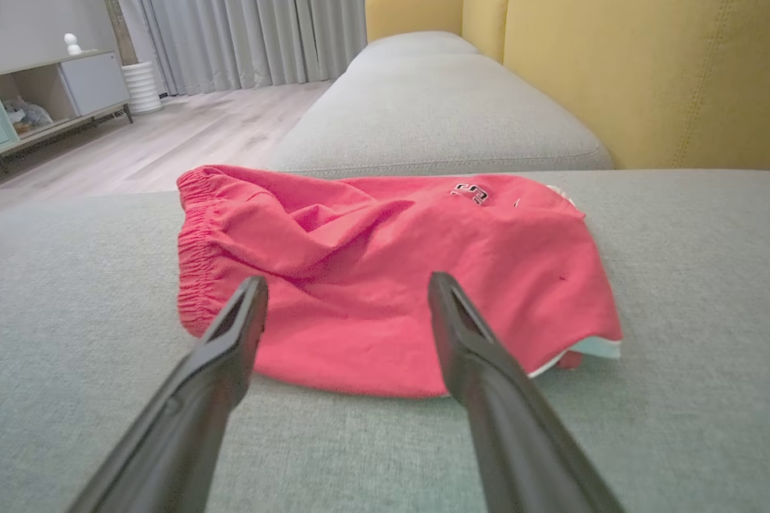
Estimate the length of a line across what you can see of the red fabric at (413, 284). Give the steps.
Real size ~ 21.5 cm
Opposite edges: (180, 277), (610, 290)
Size in the image = sqrt((610 - 180)**2 + (290 - 277)**2) = 430 px
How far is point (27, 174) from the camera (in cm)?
206.9
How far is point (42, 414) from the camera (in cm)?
21.1
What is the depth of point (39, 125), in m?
2.31
